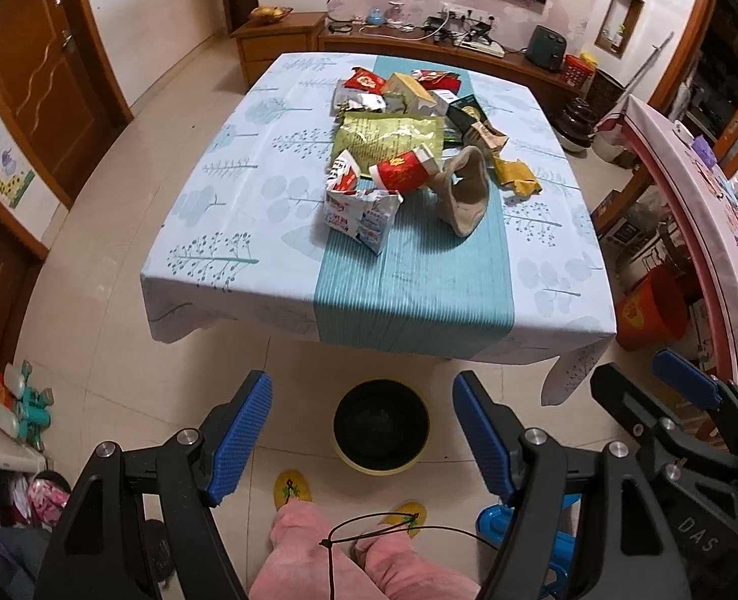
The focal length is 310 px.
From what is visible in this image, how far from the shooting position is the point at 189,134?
151.2 centimetres

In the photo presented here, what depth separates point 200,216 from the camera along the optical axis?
38.0 cm

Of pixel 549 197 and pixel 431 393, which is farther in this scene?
pixel 431 393

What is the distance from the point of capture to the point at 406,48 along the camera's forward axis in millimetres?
1494

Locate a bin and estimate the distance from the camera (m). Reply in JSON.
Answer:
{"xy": [381, 426], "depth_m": 0.873}

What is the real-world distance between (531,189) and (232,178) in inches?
18.15

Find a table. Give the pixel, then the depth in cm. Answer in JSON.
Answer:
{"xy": [220, 234], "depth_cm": 36.8}

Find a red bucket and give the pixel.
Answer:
(650, 315)

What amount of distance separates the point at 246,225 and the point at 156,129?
212.4 centimetres

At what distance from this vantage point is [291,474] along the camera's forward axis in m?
0.841

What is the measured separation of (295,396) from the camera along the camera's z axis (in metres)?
0.950

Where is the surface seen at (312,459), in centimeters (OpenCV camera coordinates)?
(-17.4, 49.9, 87.1)

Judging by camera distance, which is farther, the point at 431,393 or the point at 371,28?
the point at 371,28

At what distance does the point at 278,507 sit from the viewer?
30.91 inches

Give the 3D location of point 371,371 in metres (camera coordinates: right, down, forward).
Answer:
(0.008, 0.231, 0.990)

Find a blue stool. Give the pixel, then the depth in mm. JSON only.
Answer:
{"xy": [498, 527], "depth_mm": 717}

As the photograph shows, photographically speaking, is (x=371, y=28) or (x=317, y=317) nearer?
(x=317, y=317)

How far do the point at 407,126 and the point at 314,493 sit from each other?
97.8 cm

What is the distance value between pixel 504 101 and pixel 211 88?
90.34 inches

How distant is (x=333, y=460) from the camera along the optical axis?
87.3 cm

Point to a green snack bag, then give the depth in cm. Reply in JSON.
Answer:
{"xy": [391, 141], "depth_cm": 39.1}

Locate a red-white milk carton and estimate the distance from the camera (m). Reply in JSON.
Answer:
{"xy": [359, 208], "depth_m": 0.324}

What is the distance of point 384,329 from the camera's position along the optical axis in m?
0.370
